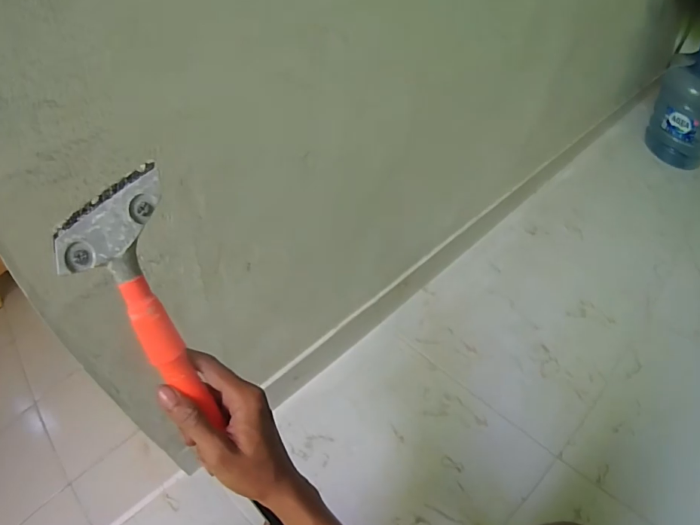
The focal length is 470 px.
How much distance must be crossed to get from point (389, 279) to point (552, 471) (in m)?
0.524

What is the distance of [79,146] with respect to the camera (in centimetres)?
38.2

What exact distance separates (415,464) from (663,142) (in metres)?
1.496

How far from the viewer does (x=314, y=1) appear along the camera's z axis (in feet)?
1.574

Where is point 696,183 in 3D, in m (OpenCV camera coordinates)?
(1.288, -0.317, 1.364)

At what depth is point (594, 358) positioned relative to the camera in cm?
93.7

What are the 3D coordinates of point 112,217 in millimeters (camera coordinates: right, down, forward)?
(-174, -34, 308)

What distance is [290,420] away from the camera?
86.8cm

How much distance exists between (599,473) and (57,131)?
39.54 inches

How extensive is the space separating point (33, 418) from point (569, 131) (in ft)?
6.225

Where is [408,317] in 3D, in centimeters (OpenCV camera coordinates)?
(13.3, 12.6, 104.9)

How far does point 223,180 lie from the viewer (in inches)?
21.30

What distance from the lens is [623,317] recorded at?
100.7 centimetres

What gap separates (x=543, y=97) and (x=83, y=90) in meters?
1.037

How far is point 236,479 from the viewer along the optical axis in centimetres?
32.3

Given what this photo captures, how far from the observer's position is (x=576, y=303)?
1053 mm

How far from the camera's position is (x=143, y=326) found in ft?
1.064
